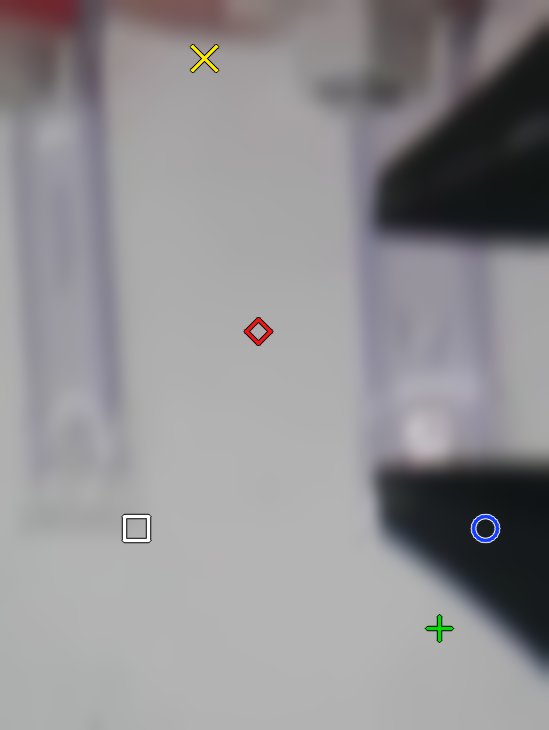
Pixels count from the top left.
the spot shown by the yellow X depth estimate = 36.1 centimeters
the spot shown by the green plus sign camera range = 33.2 centimeters
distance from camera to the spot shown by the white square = 37.2 centimeters
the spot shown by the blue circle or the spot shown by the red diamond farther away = the spot shown by the red diamond
